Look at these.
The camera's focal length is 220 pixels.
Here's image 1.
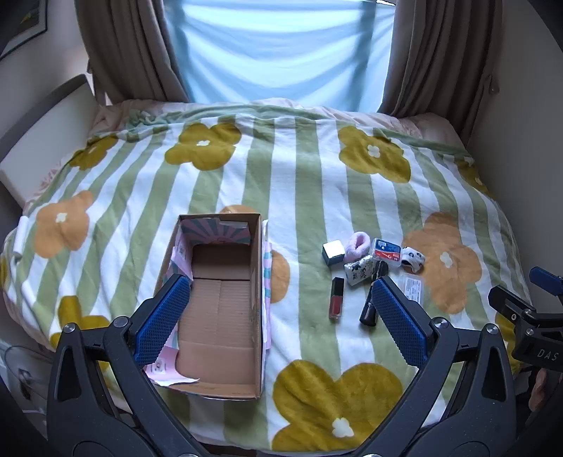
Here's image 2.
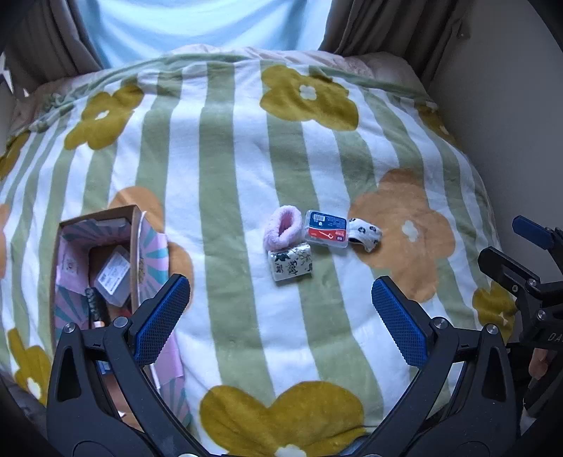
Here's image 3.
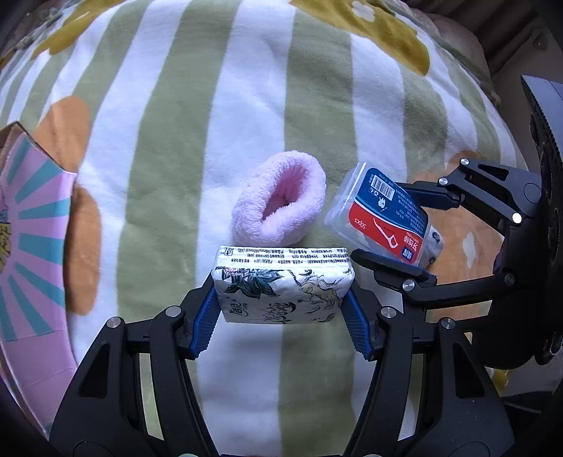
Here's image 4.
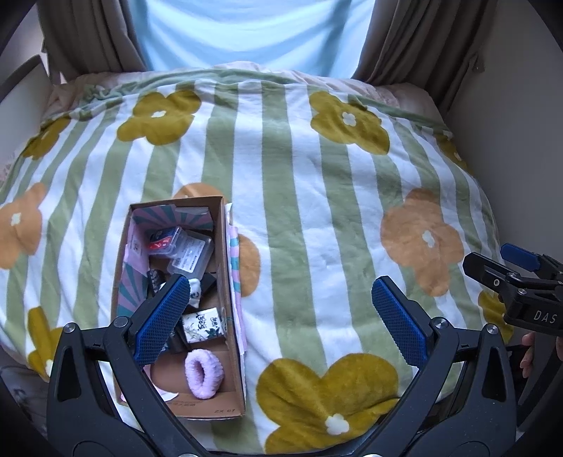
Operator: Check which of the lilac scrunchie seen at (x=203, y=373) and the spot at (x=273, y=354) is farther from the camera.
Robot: The spot at (x=273, y=354).
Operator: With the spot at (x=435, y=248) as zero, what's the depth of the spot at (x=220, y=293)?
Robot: -6.0 inches.
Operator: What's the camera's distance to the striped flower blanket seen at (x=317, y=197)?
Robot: 18.4 inches.
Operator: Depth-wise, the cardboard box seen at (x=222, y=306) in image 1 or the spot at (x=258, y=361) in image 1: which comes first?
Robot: The spot at (x=258, y=361) in image 1.
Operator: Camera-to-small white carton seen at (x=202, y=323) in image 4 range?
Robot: 11.2 inches.
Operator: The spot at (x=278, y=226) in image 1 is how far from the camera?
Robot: 19.9 inches.
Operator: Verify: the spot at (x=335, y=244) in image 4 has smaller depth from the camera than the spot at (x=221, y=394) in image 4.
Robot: No.
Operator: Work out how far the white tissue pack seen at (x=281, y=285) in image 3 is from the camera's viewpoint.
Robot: 3.3 inches.
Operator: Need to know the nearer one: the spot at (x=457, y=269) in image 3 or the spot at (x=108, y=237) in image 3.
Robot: The spot at (x=108, y=237) in image 3.
